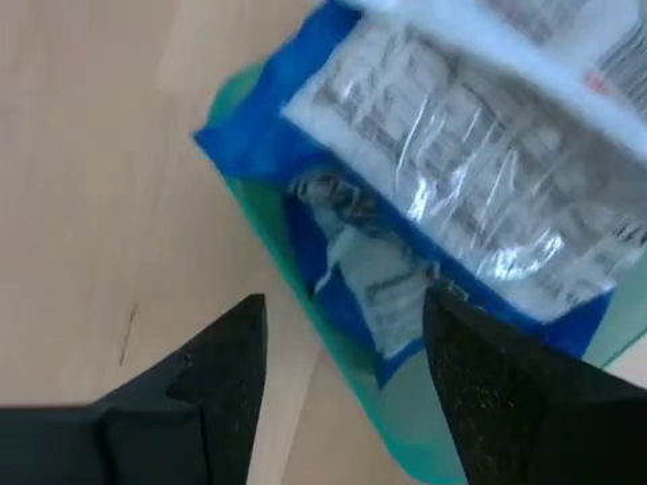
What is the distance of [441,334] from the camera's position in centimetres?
9.4

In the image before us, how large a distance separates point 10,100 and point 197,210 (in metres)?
0.079

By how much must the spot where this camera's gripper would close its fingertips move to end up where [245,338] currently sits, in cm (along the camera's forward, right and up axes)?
(-3.1, -2.0, 0.1)

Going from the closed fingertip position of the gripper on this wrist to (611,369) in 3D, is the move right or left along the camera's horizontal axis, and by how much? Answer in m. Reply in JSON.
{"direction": "right", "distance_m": 0.133}

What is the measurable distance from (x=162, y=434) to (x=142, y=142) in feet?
0.473

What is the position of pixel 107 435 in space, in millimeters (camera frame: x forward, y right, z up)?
(35, -18, -16)

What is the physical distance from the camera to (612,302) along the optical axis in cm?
21.5

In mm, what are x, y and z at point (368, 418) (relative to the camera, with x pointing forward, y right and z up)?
(184, 19, -74)

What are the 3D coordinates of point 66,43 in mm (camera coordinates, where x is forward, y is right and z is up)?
(160, -97, 75)

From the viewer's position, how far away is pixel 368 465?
183 millimetres

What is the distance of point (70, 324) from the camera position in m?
0.157

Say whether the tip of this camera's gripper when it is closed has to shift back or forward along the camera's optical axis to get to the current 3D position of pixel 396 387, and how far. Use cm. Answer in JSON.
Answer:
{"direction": "forward", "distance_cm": 7.5}

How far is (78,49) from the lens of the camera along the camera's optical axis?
161mm

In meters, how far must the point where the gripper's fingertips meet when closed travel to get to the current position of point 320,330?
0.073

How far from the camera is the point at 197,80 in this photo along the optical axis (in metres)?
0.171

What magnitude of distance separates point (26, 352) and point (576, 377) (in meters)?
0.171

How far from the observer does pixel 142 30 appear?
167 mm

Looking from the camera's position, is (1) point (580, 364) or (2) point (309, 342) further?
(2) point (309, 342)

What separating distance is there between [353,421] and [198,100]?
0.478 feet

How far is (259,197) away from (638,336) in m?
0.196

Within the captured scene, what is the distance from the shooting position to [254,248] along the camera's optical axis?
17.5 cm

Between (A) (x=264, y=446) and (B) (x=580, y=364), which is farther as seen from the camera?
(A) (x=264, y=446)

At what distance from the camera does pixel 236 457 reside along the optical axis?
0.075m

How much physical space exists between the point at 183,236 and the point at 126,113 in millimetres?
52

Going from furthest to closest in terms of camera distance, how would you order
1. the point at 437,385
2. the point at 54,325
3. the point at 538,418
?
1. the point at 54,325
2. the point at 437,385
3. the point at 538,418

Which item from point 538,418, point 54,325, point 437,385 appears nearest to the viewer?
point 538,418

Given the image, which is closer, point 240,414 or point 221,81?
point 240,414
